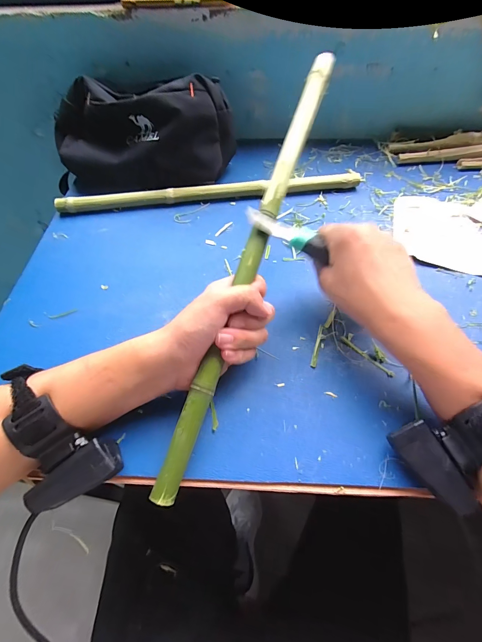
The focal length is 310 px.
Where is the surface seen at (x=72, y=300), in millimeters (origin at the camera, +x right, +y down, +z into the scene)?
(-209, -26, 386)

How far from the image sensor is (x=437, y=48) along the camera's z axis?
0.488 meters

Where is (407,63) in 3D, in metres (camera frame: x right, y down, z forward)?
(0.268, -0.417, 0.504)

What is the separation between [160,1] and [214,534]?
0.896 m

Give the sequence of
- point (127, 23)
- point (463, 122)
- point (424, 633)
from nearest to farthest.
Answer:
point (127, 23) → point (463, 122) → point (424, 633)

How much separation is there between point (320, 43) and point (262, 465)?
0.610 meters

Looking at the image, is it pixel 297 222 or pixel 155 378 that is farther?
pixel 297 222

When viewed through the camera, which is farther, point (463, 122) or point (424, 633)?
point (424, 633)

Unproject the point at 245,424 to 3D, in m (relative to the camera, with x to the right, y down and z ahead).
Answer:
(0.005, 0.099, 0.298)

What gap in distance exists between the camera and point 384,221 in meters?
0.458

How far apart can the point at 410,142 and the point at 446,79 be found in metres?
0.098

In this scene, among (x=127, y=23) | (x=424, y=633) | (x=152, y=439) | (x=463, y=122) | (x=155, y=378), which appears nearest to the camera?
(x=155, y=378)

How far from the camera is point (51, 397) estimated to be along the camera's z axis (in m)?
0.245

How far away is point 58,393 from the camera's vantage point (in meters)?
0.248

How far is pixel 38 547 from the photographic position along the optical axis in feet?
2.938

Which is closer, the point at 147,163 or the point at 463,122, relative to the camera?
the point at 147,163

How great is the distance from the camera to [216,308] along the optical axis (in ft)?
0.871

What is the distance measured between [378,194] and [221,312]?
37.8 centimetres

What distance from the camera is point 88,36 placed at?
19.35 inches

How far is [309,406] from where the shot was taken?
306 millimetres

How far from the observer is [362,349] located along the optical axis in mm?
338

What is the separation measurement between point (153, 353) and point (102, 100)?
418 millimetres

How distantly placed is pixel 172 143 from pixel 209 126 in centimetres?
6.0
